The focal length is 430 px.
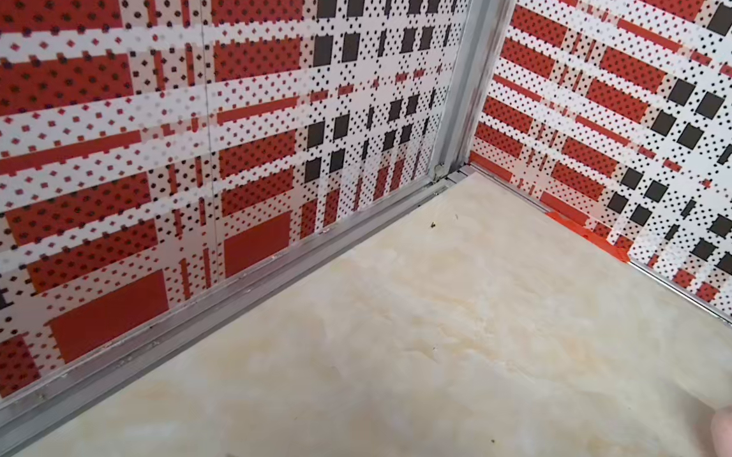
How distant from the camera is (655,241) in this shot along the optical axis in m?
0.465

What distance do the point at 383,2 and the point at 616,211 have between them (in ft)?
1.139

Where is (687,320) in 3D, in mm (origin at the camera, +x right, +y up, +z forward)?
(327, -88, 379)

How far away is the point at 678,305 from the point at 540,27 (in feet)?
1.066

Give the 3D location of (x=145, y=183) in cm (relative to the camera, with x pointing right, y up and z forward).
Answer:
(-13.2, 2.6, 31.0)

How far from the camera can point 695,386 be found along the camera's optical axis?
1.042 feet

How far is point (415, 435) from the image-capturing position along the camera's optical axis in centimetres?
26.7

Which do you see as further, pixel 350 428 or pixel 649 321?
pixel 649 321

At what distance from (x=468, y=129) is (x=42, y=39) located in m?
0.419

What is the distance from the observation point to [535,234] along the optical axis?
452mm

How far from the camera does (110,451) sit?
250 millimetres

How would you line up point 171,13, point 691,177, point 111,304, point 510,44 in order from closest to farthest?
point 171,13
point 111,304
point 691,177
point 510,44

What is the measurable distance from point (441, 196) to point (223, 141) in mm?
231

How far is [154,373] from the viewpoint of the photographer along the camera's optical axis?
0.285 meters

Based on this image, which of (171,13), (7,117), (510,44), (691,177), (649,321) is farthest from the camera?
(510,44)

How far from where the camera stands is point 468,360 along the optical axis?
0.316 m

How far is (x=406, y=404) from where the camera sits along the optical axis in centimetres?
28.3

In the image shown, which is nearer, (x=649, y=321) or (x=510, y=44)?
(x=649, y=321)

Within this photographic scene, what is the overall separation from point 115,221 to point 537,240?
1.191 feet

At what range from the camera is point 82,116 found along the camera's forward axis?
0.265m

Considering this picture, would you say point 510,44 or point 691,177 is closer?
point 691,177

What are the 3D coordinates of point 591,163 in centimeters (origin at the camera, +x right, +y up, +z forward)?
(27.5, 7.5, 48.2)

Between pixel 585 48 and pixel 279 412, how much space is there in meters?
0.443
